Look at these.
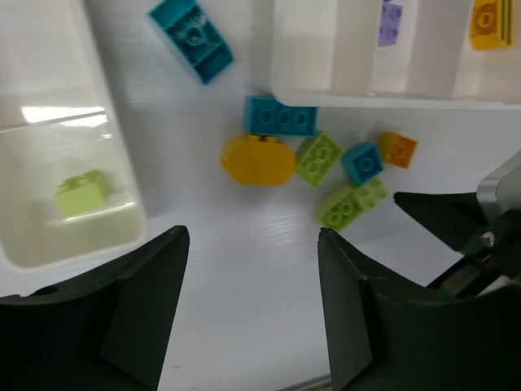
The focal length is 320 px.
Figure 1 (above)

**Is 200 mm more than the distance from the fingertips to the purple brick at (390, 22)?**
no

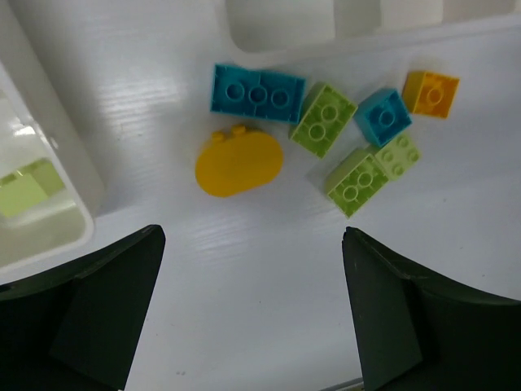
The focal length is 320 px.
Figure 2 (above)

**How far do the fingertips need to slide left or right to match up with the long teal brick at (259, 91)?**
4 mm to the right

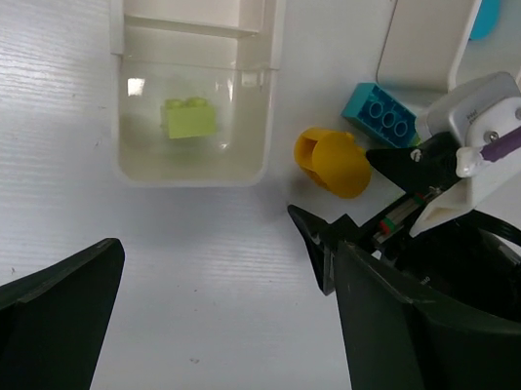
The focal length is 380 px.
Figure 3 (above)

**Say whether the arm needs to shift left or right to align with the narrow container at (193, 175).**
left

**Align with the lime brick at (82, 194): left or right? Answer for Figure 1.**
left

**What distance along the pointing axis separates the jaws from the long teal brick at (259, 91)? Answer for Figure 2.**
115 mm

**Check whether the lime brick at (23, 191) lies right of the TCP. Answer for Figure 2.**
no

